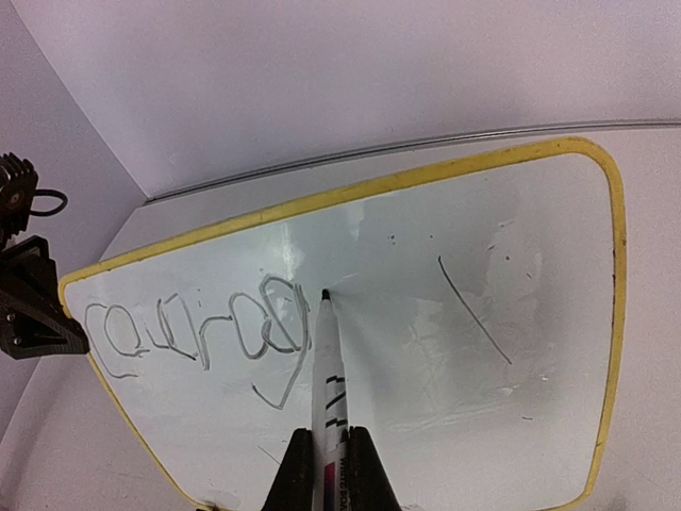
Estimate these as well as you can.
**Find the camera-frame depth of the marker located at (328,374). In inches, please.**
4.4 in from the camera.

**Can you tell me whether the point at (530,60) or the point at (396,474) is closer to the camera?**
The point at (396,474).

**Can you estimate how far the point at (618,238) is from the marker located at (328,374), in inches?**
Just about 4.8 in.

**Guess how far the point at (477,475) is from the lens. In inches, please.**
Around 6.4 in.

